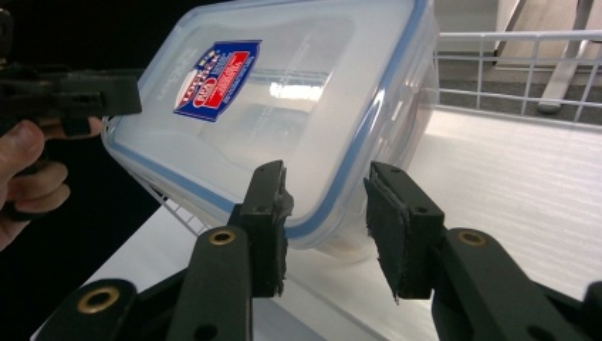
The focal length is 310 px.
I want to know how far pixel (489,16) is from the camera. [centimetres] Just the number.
138.5
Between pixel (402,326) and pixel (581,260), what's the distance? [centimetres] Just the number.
7.9
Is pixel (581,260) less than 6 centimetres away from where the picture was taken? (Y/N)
N
